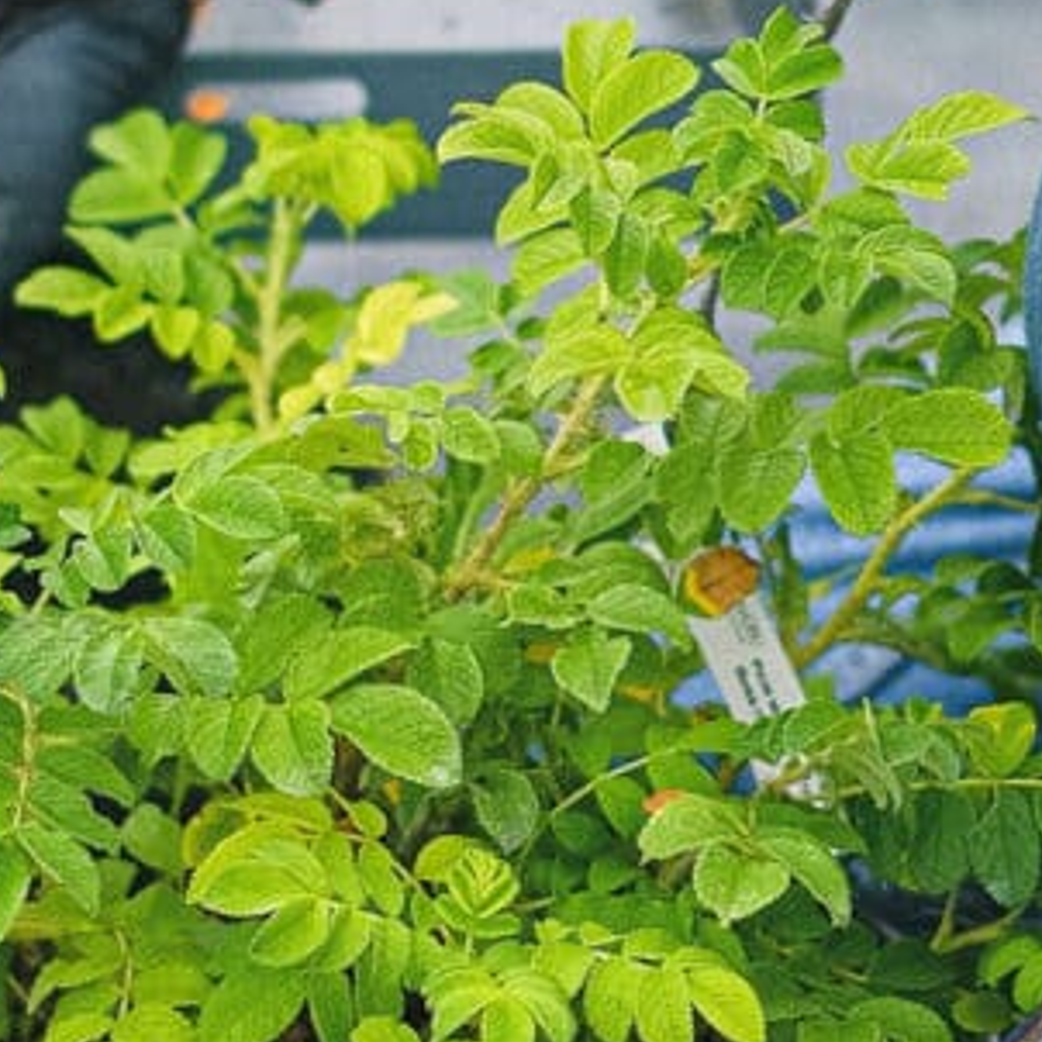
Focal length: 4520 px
Input: Point [194, 91] is it farther from camera than the white plant tag at [740, 636]? True or false?
Output: True.
Input: How far from the camera would you say point [736, 453] is?
Output: Somewhere near 1.22 m.
Input: How far does the camera sit from point [77, 374]?
Output: Roughly 1.62 m.
Input: camera to point [167, 395] distance pls
Output: 1.61 m.
